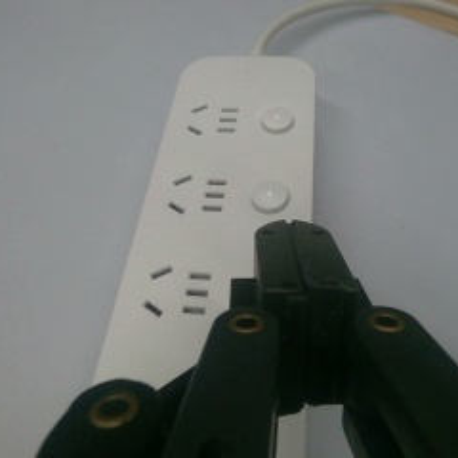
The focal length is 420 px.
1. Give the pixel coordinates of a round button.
<270, 197>
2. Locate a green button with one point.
I can't tell, because I don't see any green button.
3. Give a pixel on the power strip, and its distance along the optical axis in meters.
<222, 191>, 0.168 meters
